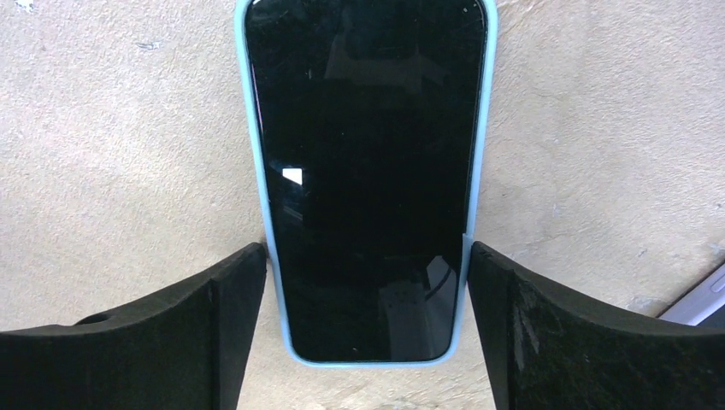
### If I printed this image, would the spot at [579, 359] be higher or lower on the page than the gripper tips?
In the image, the spot at [579, 359] appears lower than the gripper tips.

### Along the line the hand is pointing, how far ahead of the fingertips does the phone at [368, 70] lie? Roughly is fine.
The phone at [368, 70]: 2 cm.

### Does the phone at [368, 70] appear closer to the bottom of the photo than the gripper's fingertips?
No.

